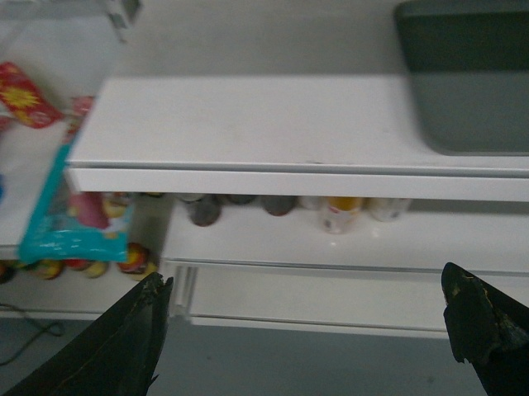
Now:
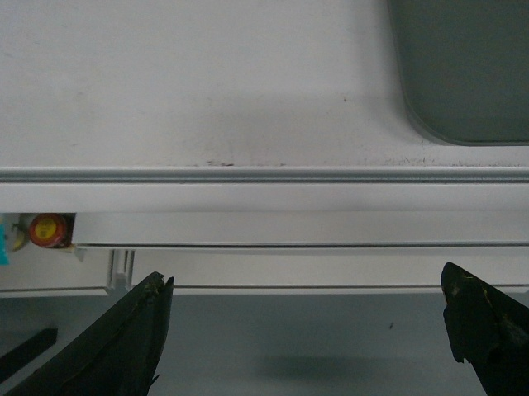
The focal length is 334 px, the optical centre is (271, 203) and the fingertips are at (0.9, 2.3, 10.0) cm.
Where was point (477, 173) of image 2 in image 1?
[469, 171]
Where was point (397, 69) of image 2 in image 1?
[416, 114]
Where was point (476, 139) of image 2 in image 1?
[468, 149]
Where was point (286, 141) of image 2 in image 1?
[352, 152]
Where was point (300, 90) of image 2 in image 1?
[359, 126]
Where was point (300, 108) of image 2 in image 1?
[359, 135]
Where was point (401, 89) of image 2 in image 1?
[419, 124]
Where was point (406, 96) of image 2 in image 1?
[421, 125]
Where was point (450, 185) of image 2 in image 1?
[452, 177]
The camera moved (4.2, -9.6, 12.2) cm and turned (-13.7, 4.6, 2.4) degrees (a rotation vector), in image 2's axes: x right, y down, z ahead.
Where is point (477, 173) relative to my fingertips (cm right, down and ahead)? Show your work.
Match in image 1: (469, 171)
Lens distortion: small
Corrected for the turn = (469, 171) rotated by (13.7, -4.6, -2.4) degrees = (441, 82)
Parallax in y = 82 − 173 = -91 px
Pixels from centre = 82 − 203 = -121 px
Depth = (focal length × move down − pixels from centre × move ahead) / parallax = (334 × (-9.6) − (-121) × 12.2) / (-91) = (-3206.4 − (-1476.2)) / (-91) = -1730.2 / (-91) = 19.0 cm
Right of the camera = (x − centre x) × depth / focal length = (477 − 271) × 19.0 / 334 = 11.7 cm
Down from the camera = (y − centre y) × depth / focal length = (173 − 203) × 19.0 / 334 = -1.7 cm
From the fingertips = (right, down, depth) − fingertips = (11.7, -1.7, 19.0) − (0.9, 2.3, 10.0) = (10.8, -4.0, 9.0) cm
Would the fingertips close on that exact spot? no
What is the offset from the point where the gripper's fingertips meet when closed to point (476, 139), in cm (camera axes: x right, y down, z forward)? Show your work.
Match in image 1: (468, 149)
Lens distortion: small
Corrected for the turn = (468, 149) rotated by (13.7, -4.6, -2.4) degrees = (442, 58)
Parallax in y = 58 − 139 = -81 px
Pixels from centre = 58 − 203 = -145 px
Depth = (focal length × move down − pixels from centre × move ahead) / parallax = (334 × (-9.6) − (-145) × 12.2) / (-81) = (-3206.4 − (-1769)) / (-81) = -1437.4 / (-81) = 17.7 cm
Right of the camera = (x − centre x) × depth / focal length = (476 − 271) × 17.7 / 334 = 10.9 cm
Down from the camera = (y − centre y) × depth / focal length = (139 − 203) × 17.7 / 334 = -3.4 cm
From the fingertips = (right, down, depth) − fingertips = (10.9, -3.4, 17.7) − (0.9, 2.3, 10.0) = (10.0, -5.7, 7.7) cm
Would the fingertips close on that exact spot? no
